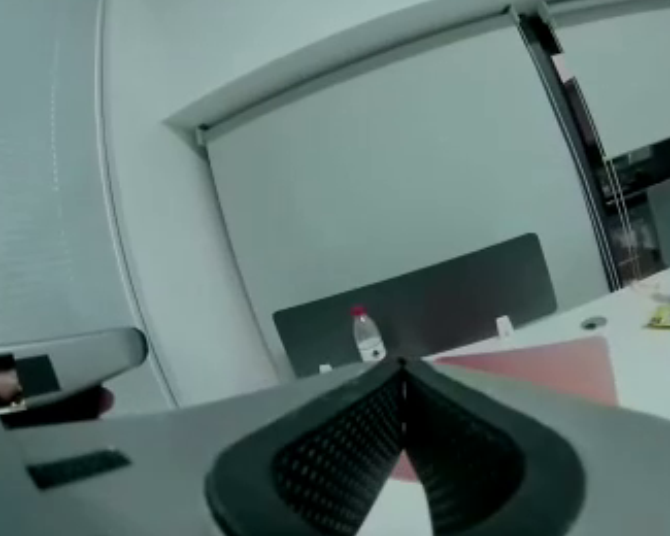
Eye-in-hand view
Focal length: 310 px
Need depth of the surface at <396, 168> from the camera.
A. 0.474 metres B. 0.232 metres C. 0.968 metres
Answer: C
For this image, determine the depth of the surface at <295, 275>.
A. 0.528 metres B. 1.146 metres
Answer: B
Ranking the surface at <328, 217> and the surface at <539, 194> by distance from the camera, which comes out farther?
A. the surface at <539, 194> B. the surface at <328, 217>
Answer: B
Which of the surface at <198, 114> and the surface at <176, 351> is the camera farther from?
A. the surface at <176, 351> B. the surface at <198, 114>
Answer: B
What distance separates the surface at <574, 7> from the camera?
A. 0.663 metres B. 1.094 metres
Answer: A
Taking depth into account, what's the distance between the surface at <574, 7> and the surface at <198, 114>?
A. 2.697 metres B. 0.857 metres C. 1.521 metres D. 0.483 metres
Answer: C
Estimate how far the surface at <539, 194> lies from the surface at <396, 168> in the physical scene.
A. 0.486 metres B. 0.954 metres C. 0.248 metres D. 0.126 metres
Answer: A
